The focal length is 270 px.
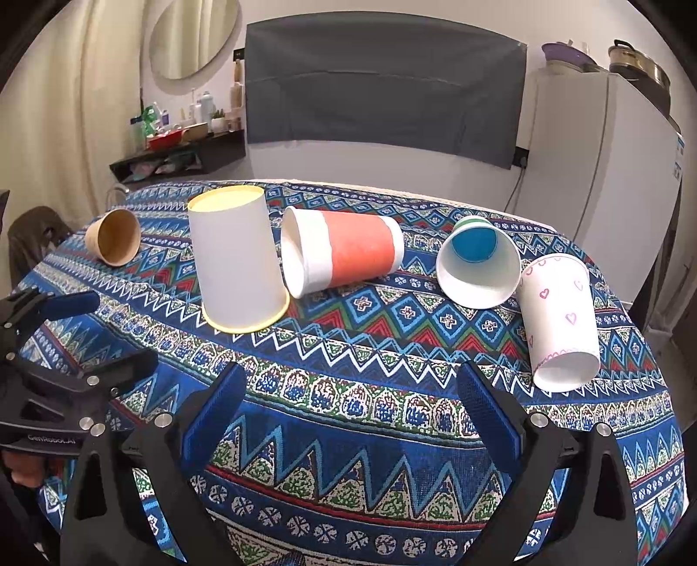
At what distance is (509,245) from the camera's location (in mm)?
194

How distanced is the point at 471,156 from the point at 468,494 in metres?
1.145

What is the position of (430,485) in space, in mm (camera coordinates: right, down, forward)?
(43, 103, 109)

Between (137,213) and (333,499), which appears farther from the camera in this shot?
(137,213)

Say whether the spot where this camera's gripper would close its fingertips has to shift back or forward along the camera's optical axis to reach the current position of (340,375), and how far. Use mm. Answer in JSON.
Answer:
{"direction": "forward", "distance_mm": 36}

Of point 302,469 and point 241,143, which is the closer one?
point 302,469

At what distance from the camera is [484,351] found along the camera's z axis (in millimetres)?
183

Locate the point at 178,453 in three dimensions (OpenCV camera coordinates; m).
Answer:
(-0.046, 0.045, 0.052)

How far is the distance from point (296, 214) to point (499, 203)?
1144 millimetres

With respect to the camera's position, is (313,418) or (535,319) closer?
(313,418)

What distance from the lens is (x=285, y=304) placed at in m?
0.211

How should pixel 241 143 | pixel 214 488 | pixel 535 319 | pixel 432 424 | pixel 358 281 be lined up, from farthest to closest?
pixel 241 143 > pixel 358 281 > pixel 535 319 > pixel 432 424 > pixel 214 488

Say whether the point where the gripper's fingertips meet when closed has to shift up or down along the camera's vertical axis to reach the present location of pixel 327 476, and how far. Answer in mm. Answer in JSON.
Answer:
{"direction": "down", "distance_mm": 60}

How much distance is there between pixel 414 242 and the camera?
0.310m

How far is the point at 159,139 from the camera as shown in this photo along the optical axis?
2.669 feet

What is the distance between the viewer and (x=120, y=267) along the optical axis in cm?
24.5

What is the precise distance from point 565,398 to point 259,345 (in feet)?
0.774

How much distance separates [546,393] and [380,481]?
13.8 cm

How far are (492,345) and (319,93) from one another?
1.109 meters

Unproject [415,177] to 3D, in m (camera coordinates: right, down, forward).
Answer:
(0.283, -0.469, 1.037)

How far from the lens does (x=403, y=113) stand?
34.51 inches

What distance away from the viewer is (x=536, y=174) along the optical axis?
80.6cm

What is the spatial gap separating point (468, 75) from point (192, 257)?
3.697ft

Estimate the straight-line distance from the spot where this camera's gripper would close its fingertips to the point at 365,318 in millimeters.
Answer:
81

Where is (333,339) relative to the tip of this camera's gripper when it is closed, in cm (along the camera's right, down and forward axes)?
(-1.2, -0.1, 6.0)

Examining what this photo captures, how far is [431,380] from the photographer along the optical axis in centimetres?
16.4

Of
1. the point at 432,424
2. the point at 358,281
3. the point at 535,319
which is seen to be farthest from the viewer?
the point at 358,281
